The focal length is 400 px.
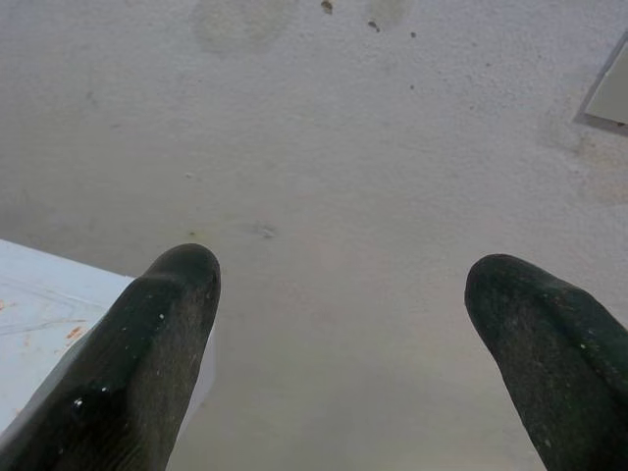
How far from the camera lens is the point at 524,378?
8.0 cm

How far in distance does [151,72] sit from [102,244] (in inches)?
7.80

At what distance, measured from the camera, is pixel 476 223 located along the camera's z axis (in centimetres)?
30.9

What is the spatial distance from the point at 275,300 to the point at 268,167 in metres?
0.14

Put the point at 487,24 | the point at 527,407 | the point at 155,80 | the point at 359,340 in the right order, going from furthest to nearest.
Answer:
the point at 359,340 > the point at 155,80 > the point at 487,24 > the point at 527,407

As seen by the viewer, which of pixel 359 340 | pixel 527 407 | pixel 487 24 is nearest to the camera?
pixel 527 407

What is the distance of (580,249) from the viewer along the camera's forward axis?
11.82 inches

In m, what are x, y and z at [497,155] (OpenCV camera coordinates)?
(0.130, -0.059, 0.283)

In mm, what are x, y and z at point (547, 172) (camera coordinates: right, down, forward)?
(164, -47, 281)

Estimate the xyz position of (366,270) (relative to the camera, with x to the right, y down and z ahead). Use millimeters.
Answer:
(43, 29, 352)

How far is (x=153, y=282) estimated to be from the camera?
76 millimetres

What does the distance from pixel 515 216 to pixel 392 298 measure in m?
0.12

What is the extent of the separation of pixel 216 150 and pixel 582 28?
0.27m

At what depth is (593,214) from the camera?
28.6 centimetres

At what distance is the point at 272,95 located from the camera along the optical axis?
30.0 centimetres

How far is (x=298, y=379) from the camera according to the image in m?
0.44

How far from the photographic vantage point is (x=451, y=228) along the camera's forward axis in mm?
316

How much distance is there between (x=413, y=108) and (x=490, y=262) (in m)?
0.21

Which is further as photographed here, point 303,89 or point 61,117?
point 61,117

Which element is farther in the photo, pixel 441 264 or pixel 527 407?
pixel 441 264

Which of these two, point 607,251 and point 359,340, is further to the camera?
point 359,340

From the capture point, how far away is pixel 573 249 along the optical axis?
11.86 inches
